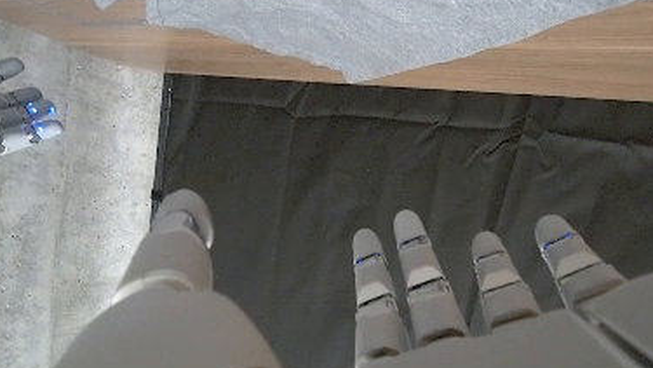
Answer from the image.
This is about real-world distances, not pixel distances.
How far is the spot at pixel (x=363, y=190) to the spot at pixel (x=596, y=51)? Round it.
About 36 cm
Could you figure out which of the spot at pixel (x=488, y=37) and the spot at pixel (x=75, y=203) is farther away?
The spot at pixel (x=75, y=203)
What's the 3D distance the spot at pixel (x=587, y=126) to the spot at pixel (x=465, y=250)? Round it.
About 21 cm
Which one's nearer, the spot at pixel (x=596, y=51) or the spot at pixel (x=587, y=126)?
The spot at pixel (x=596, y=51)
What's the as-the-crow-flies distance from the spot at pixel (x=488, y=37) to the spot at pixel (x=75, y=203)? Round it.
About 90 cm
